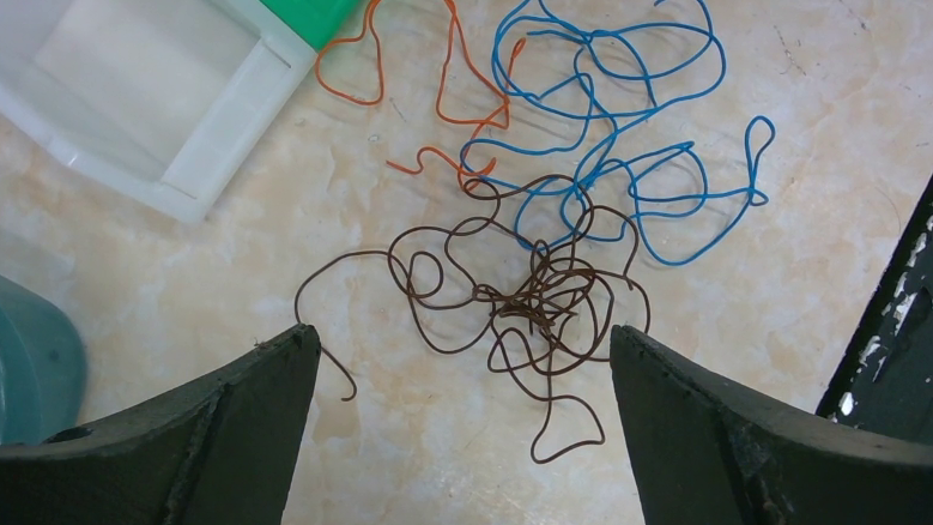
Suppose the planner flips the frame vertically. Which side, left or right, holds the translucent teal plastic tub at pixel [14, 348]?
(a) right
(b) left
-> (b) left
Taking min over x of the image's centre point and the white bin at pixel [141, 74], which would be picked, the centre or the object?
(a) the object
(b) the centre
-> (a) the object
